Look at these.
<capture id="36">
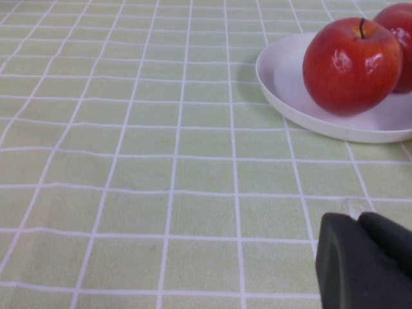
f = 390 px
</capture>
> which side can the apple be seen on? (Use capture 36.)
Right
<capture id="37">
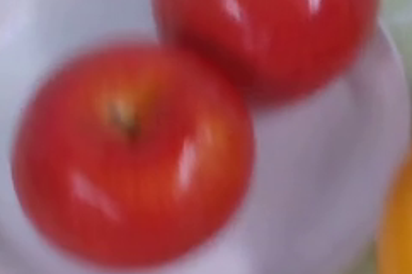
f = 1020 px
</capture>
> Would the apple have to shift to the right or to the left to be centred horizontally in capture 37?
Right
